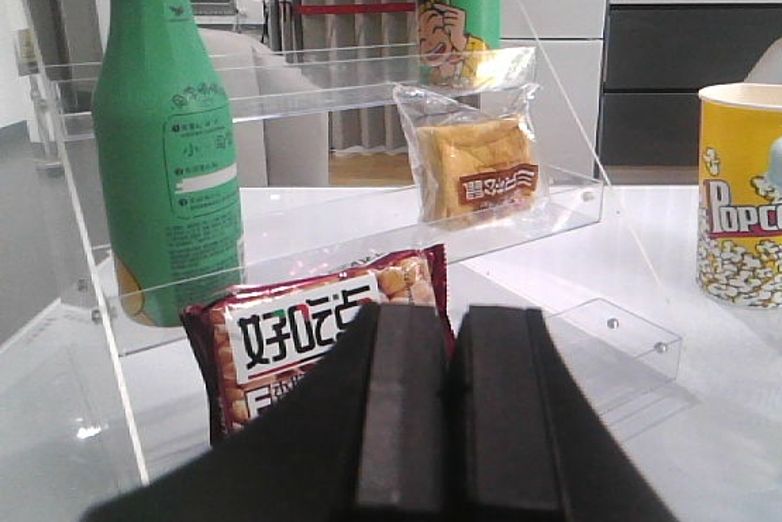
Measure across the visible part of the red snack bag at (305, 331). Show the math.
Real size ~ 14.0 cm
Opposite edges: (202, 374), (446, 273)
Size in the image = sqrt((446 - 202)**2 + (374 - 273)**2) = 264 px
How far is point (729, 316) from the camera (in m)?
0.589
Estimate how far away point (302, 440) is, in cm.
7.6
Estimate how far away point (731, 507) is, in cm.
37.9
